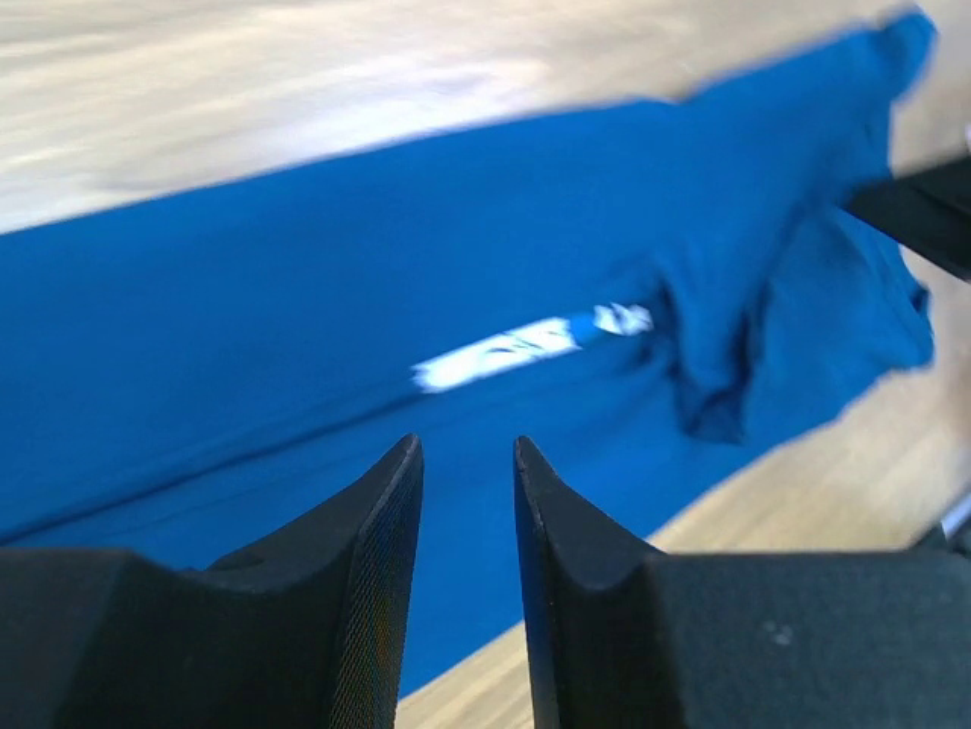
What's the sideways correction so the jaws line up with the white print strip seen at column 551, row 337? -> Roughly 1.4 in to the right for the white print strip seen at column 551, row 337.
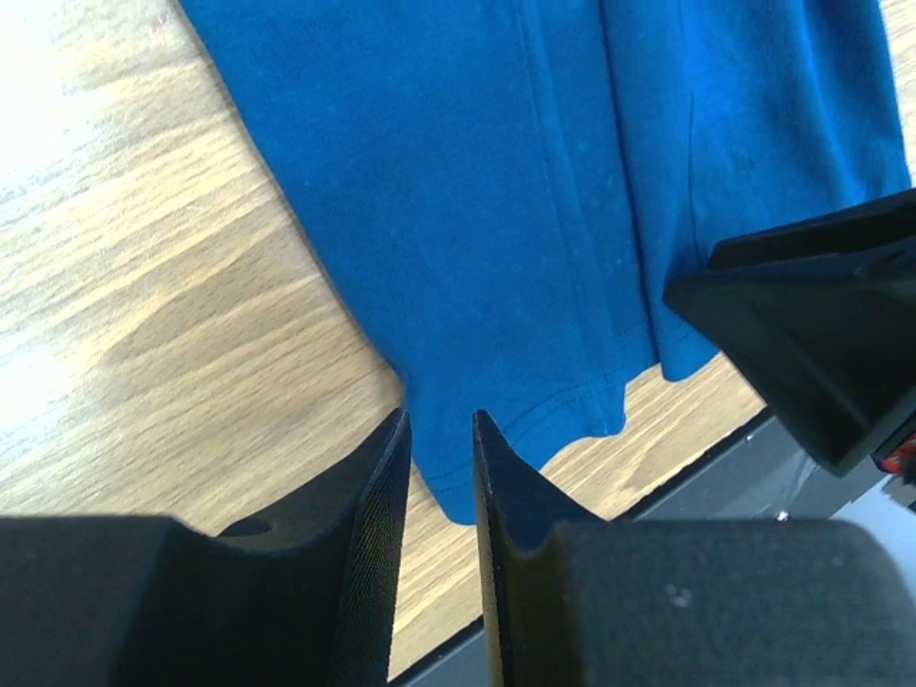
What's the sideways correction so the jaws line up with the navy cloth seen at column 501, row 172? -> Roughly 0.7 in to the right for the navy cloth seen at column 501, row 172.
